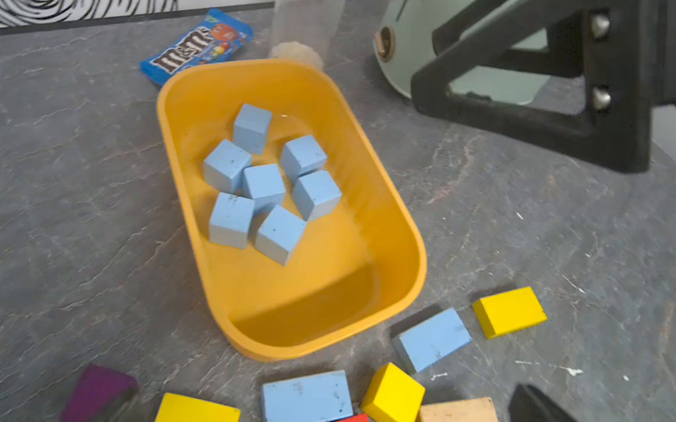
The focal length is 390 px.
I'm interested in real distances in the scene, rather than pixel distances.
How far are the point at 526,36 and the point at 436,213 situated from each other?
299 millimetres

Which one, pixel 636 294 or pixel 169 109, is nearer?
pixel 169 109

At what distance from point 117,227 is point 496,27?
305 mm

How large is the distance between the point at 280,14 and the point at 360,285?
0.248 metres

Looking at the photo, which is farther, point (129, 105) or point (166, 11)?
point (166, 11)

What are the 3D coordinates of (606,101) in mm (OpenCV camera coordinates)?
(86, -33, 125)

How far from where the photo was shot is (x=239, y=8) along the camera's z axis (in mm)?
510

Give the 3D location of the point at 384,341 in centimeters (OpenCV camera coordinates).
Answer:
(3.7, 9.9, 33.3)

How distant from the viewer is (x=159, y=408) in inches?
10.06

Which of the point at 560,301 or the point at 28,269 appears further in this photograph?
the point at 560,301

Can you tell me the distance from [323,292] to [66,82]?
1.023ft

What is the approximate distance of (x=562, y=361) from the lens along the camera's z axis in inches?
14.60

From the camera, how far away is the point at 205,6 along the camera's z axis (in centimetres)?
50.5

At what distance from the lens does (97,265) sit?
0.970 feet

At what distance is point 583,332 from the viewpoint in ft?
1.291

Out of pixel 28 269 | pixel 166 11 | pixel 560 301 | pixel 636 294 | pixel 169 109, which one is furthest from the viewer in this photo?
pixel 166 11

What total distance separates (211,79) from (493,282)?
0.322 m

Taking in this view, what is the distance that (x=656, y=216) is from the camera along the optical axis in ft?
1.688

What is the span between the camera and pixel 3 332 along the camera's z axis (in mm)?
260

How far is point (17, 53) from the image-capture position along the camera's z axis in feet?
1.191

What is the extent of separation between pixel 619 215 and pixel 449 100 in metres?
0.463

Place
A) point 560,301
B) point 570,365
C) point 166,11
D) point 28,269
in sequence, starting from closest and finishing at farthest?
point 28,269, point 570,365, point 560,301, point 166,11

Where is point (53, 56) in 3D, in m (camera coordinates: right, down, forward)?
(-0.287, -0.146, 0.373)
